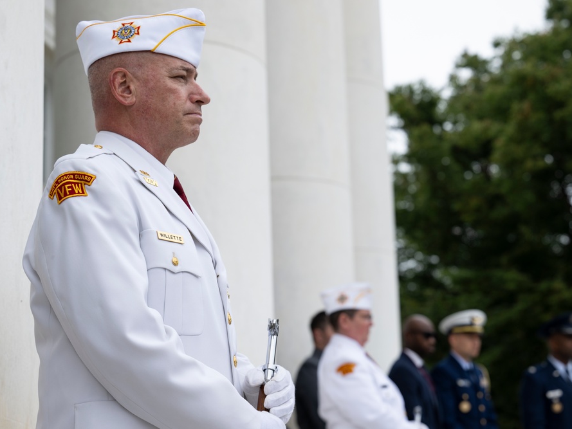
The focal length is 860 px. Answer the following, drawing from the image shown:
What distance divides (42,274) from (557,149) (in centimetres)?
1759

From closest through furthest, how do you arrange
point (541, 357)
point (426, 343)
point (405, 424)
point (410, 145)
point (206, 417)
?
1. point (206, 417)
2. point (405, 424)
3. point (426, 343)
4. point (541, 357)
5. point (410, 145)

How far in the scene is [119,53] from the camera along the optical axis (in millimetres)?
2812

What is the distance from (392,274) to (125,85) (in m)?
8.26

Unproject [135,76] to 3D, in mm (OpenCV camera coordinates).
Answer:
(-489, -447, 2802)

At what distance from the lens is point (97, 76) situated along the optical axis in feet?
9.35

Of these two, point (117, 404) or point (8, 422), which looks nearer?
point (117, 404)

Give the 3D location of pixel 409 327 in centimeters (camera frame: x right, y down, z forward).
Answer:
(124, 113, 868)

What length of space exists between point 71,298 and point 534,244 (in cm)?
1843

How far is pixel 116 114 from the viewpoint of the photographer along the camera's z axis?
2846 millimetres

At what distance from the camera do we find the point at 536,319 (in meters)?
18.7

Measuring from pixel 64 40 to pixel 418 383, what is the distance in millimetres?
4405

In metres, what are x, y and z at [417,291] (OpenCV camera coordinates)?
(3.65, 2.12, 23.85)

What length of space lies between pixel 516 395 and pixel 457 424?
468 inches

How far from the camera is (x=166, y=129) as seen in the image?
284cm

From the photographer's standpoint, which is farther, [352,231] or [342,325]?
[352,231]

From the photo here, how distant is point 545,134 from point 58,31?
15.0 meters

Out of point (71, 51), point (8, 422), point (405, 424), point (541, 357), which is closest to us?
point (8, 422)

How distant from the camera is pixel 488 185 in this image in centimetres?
2133

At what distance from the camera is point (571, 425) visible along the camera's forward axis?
9021 mm

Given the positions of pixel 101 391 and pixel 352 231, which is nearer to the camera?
pixel 101 391

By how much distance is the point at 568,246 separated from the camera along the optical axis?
62.6ft

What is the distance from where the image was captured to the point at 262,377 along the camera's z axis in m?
2.72
